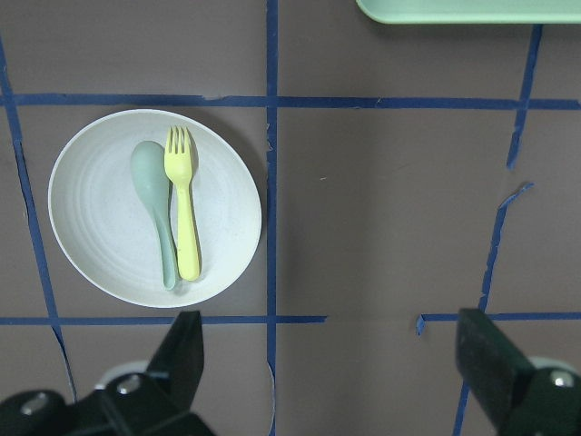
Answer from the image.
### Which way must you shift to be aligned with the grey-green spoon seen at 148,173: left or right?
I'd say left.

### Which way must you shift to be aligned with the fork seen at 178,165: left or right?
I'd say left.

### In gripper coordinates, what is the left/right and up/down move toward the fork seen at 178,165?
Shift 12.9 centimetres left and 3.6 centimetres up.

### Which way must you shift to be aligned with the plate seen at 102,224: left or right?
I'd say left.

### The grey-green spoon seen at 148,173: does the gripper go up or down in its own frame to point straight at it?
Go up.

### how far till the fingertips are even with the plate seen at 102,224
The plate seen at 102,224 is 26.4 centimetres ahead.

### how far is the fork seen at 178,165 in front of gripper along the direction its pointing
24.7 centimetres from the fingertips.

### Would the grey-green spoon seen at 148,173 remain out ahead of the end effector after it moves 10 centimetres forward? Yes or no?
Yes

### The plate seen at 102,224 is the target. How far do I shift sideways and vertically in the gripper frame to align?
Shift 21.5 centimetres left and 2.5 centimetres down.

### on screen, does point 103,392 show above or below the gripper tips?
Point 103,392 appears below the gripper tips in the image.

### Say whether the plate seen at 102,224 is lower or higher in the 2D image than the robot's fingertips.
The plate seen at 102,224 is higher in the 2D image.

